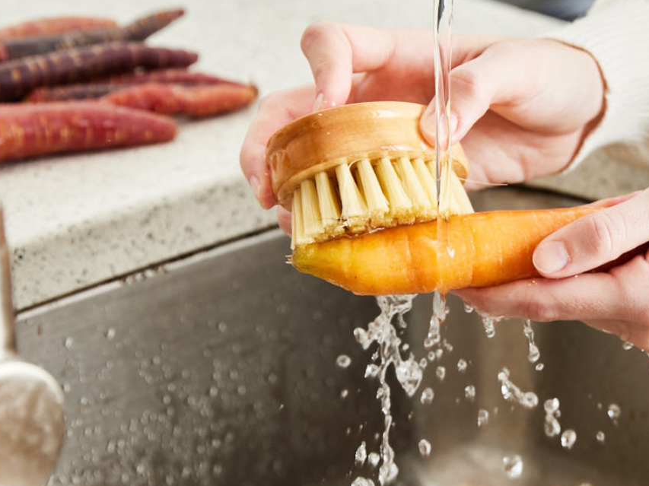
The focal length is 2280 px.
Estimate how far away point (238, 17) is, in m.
1.11
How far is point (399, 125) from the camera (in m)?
0.80
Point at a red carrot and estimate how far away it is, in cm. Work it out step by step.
Position in the image: (124, 83)
Endpoints: (23, 99), (238, 83)
Size in pixels = √((238 − 23)² + (99 − 83)²) = 216 px
Real size ≈ 9.4 cm
Depth = focal length × real size ÷ size in pixels = 2280 × 9.4 ÷ 216 = 99.2 cm
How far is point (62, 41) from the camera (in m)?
1.00
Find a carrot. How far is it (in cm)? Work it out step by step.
Position in the image: (424, 258)
Endpoints: (300, 271), (590, 212)
Size in pixels = √((590 − 300)² + (271 − 212)²) = 296 px
Real size ≈ 10.6 cm
Depth = focal length × real size ÷ size in pixels = 2280 × 10.6 ÷ 296 = 81.6 cm
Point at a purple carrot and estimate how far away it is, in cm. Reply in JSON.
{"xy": [72, 68], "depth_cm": 98.1}
